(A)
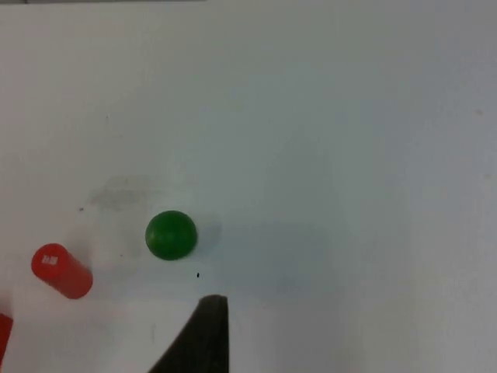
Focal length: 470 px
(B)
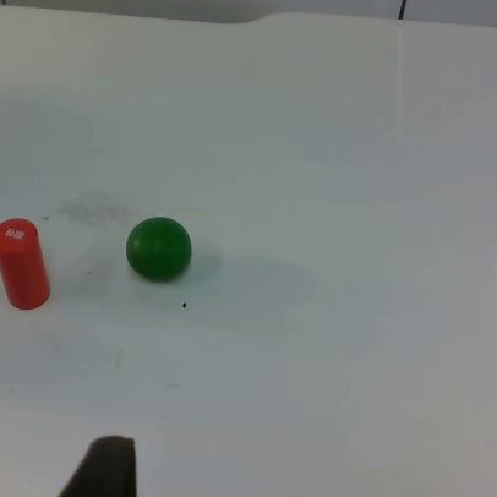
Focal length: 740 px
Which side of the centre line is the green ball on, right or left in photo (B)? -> Left.
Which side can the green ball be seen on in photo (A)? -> Left.
